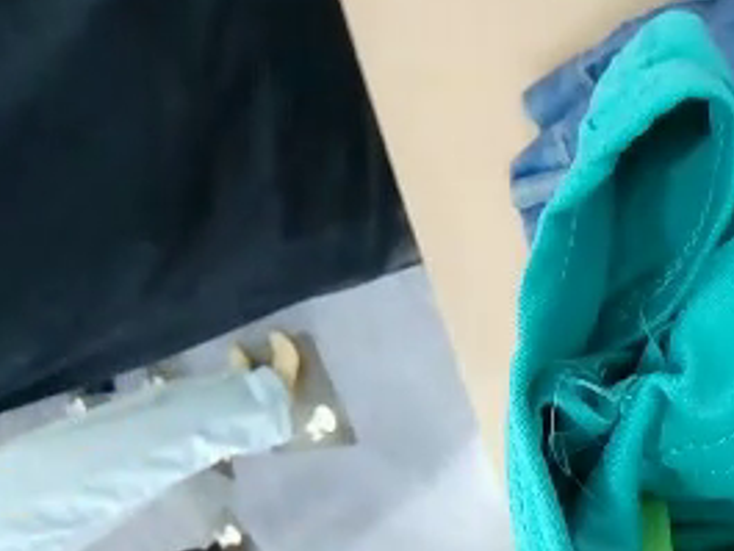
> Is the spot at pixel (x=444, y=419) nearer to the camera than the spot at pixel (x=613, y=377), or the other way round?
the spot at pixel (x=613, y=377)
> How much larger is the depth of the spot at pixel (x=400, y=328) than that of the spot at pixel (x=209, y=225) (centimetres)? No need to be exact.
around 142 cm
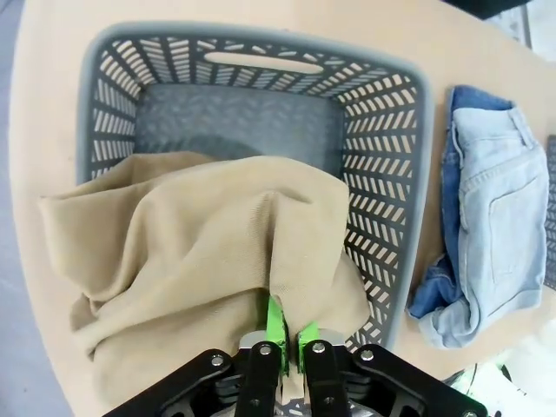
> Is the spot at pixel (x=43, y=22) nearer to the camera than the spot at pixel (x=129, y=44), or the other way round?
the spot at pixel (x=129, y=44)
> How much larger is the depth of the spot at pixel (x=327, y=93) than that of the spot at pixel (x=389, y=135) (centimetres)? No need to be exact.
around 4 cm
